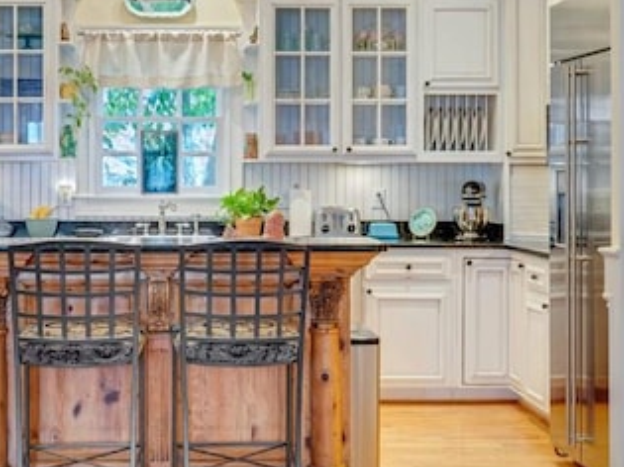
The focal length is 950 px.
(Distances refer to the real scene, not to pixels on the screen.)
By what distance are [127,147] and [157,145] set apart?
0.68 feet

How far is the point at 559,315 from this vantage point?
4.66 metres

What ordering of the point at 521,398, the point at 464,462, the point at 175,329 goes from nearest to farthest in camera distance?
the point at 175,329 < the point at 464,462 < the point at 521,398

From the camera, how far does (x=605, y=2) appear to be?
4056mm

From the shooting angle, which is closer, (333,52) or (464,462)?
(464,462)

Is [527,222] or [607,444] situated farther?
[527,222]

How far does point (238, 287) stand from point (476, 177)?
10.4 ft

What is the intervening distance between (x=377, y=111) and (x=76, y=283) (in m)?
3.03

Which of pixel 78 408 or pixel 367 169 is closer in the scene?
pixel 78 408

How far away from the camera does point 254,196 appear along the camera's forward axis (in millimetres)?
4670

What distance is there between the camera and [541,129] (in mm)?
6039

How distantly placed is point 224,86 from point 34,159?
4.52 feet

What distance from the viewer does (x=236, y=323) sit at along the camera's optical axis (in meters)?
3.61

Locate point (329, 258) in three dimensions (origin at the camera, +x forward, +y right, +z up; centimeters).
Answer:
(386, 7, -10)

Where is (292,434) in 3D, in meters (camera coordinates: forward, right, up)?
(3.99, -0.09, -0.83)

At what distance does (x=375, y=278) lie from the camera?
5.99 metres

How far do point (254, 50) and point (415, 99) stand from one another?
1.10 meters

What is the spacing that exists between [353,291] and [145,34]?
2.22m

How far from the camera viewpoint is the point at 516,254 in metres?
5.93

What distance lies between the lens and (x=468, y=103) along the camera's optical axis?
21.0 ft

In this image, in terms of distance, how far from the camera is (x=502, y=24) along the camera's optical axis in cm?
619

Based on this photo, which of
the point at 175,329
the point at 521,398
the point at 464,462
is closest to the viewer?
the point at 175,329

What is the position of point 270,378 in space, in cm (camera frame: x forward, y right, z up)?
(408, -18, -61)
